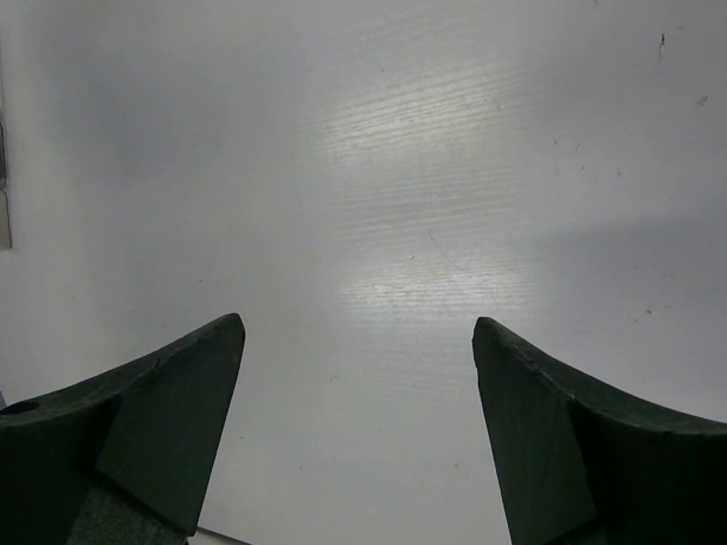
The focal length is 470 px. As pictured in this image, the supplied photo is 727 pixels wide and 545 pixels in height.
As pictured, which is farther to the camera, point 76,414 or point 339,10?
point 339,10

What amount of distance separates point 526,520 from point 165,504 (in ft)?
0.248

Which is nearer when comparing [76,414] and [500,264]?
[76,414]

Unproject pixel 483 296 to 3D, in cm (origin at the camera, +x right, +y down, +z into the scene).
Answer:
(7.0, 1.4, 26.9)

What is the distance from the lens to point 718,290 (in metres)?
0.211

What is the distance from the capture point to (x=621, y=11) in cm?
19.8

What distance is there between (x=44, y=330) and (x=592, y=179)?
23.65 inches

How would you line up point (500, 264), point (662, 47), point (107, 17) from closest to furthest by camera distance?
point (662, 47) → point (500, 264) → point (107, 17)

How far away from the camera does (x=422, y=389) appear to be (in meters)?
0.312

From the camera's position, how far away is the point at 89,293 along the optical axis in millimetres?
480

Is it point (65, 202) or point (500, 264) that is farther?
point (65, 202)

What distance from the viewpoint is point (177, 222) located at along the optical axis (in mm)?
381

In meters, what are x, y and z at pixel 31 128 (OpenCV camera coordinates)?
(-0.315, -0.137, 0.441)

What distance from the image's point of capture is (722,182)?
198 mm

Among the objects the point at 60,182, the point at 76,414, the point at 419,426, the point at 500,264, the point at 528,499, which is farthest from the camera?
the point at 60,182

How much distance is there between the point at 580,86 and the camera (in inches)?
8.41

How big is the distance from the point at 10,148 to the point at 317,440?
0.424 meters

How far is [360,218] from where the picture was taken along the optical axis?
0.294 meters

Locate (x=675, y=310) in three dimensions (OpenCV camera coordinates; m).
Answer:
(0.153, 0.019, 0.223)

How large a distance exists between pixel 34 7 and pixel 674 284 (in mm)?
507

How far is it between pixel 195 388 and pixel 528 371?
7.7cm

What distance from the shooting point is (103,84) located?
1.228ft

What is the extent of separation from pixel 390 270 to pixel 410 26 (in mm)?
139
